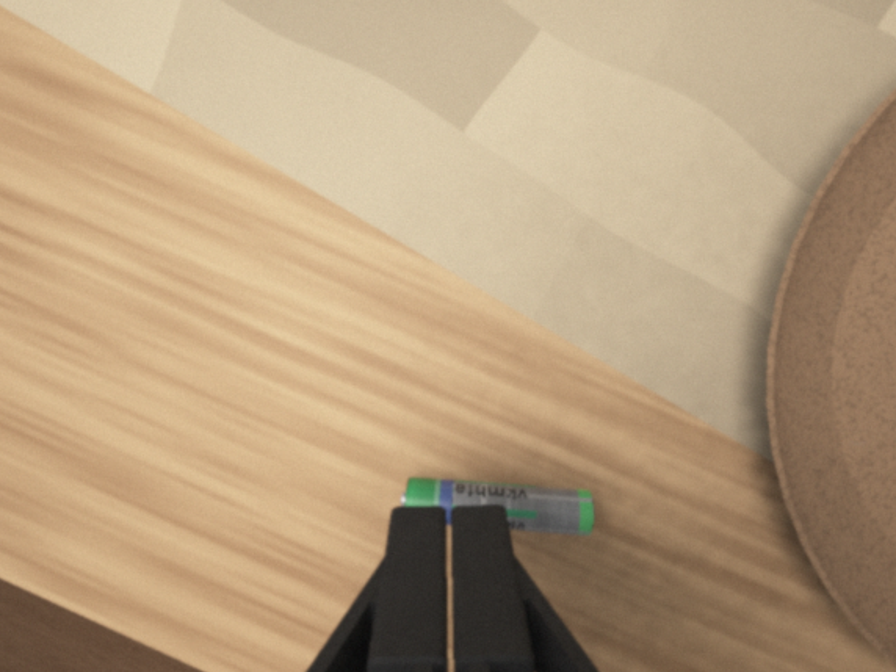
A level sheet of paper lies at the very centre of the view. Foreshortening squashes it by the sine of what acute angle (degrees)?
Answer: 84°
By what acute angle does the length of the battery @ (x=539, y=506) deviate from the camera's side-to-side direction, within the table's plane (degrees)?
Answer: 3°
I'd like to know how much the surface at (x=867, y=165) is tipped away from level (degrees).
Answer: 30°
